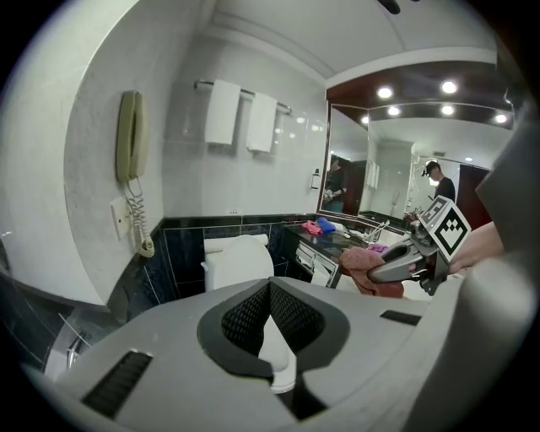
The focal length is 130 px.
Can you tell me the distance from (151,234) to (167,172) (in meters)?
0.326

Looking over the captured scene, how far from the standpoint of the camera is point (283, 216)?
3.179 ft

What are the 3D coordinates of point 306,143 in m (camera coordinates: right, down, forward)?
(0.300, -0.553, 0.897)

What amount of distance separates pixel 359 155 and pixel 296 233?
0.917 m

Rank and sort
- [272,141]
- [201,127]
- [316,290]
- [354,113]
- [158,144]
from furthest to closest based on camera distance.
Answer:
1. [354,113]
2. [272,141]
3. [201,127]
4. [158,144]
5. [316,290]

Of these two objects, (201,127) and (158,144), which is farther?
(201,127)

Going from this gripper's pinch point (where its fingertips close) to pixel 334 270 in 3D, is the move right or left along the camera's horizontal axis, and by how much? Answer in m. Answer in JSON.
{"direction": "right", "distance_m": 0.354}

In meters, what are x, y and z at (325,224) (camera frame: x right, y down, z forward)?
(0.439, 0.072, 0.930)

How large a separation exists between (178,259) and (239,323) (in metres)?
0.841

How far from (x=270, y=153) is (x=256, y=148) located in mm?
176

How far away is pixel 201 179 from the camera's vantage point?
63.3 centimetres

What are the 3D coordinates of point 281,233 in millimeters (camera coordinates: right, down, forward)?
(106, 149, 1008)

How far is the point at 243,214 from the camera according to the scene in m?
0.811

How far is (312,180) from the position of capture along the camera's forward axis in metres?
0.971

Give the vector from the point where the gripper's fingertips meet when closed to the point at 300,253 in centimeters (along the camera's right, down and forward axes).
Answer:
(21.7, 21.6, 73.5)

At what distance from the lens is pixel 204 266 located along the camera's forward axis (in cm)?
64.5

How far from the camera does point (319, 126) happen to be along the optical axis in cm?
91.2

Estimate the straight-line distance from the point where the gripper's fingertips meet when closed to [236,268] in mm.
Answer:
594

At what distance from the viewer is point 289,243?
953 mm

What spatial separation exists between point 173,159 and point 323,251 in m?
0.953

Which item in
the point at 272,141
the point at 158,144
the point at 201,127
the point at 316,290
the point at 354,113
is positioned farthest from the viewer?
the point at 354,113

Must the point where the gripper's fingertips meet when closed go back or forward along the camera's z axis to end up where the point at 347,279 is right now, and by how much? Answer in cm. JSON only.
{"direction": "forward", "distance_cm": 44.1}

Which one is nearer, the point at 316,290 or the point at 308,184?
the point at 316,290

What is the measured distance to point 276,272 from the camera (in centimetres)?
111.3

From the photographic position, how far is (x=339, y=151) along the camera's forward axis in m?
0.988

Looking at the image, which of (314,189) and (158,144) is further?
(314,189)

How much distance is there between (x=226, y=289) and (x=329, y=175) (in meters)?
1.206
